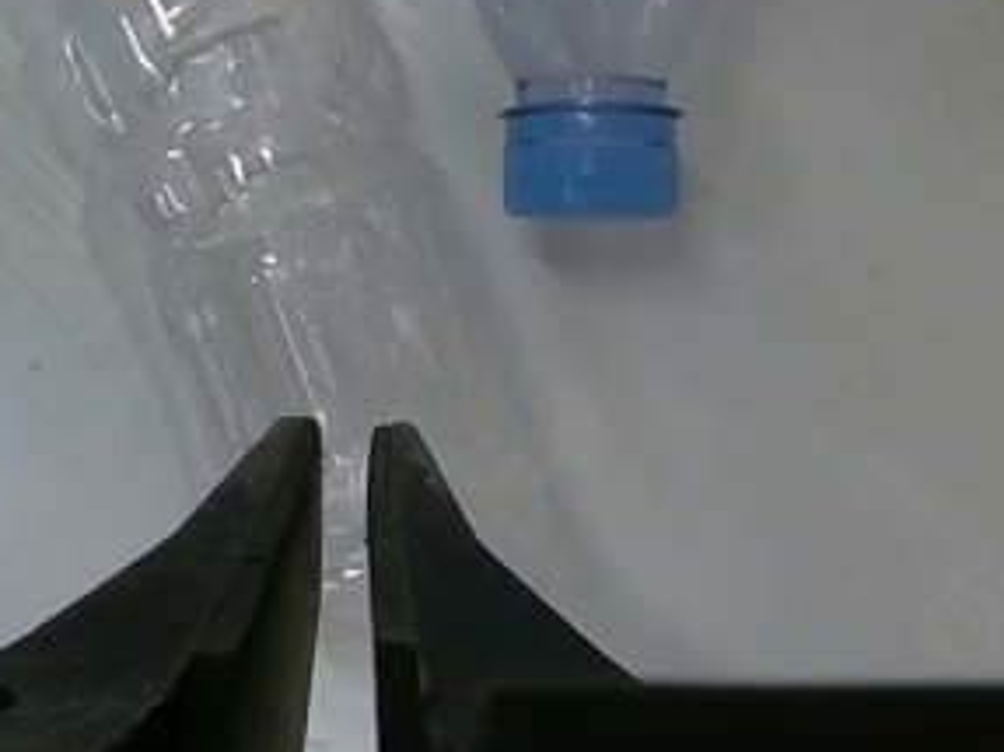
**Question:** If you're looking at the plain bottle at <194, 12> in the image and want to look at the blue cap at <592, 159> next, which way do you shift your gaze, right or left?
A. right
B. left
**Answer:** A

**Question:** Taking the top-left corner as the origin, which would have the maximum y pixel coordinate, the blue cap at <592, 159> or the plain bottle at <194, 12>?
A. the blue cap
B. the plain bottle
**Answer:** A

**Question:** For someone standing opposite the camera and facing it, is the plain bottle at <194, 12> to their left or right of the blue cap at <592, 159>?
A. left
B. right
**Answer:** B

